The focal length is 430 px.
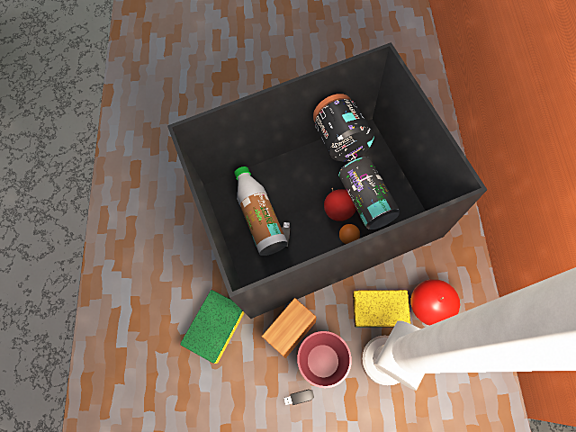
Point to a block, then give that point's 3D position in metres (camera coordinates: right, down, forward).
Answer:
[290, 328], at (0.004, 0.185, 0.704)

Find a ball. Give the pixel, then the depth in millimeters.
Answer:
[349,233], 792 millimeters

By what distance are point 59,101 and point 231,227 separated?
1.644 metres

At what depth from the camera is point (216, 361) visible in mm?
744

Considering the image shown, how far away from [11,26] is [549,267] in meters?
2.639

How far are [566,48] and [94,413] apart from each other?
1098 millimetres

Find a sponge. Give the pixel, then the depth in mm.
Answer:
(212, 327), 757 mm

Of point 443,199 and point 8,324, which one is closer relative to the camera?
point 443,199

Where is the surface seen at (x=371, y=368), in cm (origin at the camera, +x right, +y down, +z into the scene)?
(13.9, 25.5, 71.3)

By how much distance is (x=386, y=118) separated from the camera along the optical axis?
33.42 inches

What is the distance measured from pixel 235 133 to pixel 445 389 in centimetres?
57.5

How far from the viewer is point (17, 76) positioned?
6.909 feet

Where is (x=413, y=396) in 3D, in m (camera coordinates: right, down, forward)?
(0.214, 0.307, 0.727)

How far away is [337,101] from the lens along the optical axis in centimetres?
73.9

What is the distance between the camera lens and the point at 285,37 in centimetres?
102.0

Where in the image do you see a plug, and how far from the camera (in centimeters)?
[299, 397], 72.5 centimeters

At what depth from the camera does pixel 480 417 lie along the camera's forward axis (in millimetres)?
710

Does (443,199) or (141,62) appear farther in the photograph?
(141,62)

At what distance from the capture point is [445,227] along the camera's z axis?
747 millimetres

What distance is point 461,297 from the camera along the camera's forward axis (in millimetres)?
782

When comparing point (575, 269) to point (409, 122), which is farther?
point (409, 122)
